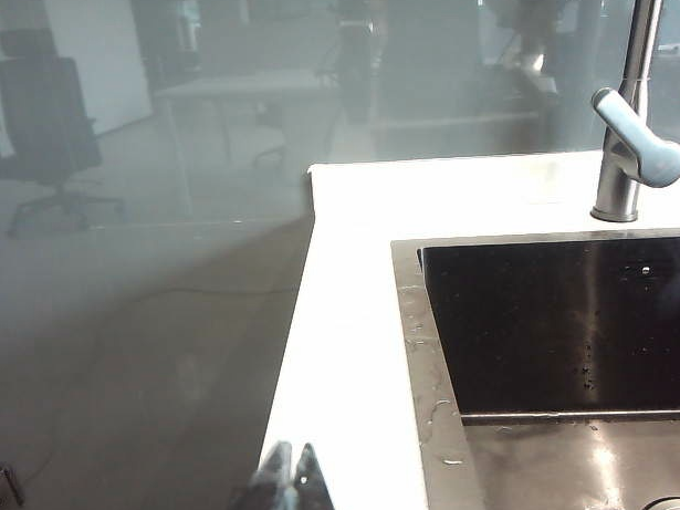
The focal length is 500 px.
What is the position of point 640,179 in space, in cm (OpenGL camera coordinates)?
(27.7, 6.9, -46.4)

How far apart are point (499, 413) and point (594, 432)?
0.305 feet

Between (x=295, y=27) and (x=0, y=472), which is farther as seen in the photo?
(x=0, y=472)

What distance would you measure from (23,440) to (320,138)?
2.184ft

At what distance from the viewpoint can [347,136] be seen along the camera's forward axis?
0.598 meters

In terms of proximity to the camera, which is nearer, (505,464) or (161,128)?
(505,464)

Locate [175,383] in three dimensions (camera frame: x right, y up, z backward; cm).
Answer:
(-24.2, -18.8, -73.9)

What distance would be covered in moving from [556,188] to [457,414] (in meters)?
0.405

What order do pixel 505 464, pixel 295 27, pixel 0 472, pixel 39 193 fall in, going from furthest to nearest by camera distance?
pixel 0 472 → pixel 39 193 → pixel 295 27 → pixel 505 464

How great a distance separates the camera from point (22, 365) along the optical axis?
28.88 inches

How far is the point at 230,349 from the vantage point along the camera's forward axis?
715mm

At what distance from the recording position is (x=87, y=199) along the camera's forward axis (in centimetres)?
63.3

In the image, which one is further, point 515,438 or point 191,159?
point 191,159

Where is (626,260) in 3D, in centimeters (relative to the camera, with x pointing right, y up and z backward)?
(27.4, -0.5, -48.1)

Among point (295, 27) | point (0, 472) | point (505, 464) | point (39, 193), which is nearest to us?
point (505, 464)

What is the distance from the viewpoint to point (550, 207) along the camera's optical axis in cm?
57.1

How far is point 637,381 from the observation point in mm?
524

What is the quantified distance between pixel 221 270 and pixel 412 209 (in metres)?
0.265

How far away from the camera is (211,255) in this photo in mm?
658

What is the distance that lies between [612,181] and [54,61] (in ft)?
2.022

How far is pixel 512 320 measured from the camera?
1.660 ft

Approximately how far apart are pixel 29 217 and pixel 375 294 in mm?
491

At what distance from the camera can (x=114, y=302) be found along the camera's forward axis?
68.9 centimetres
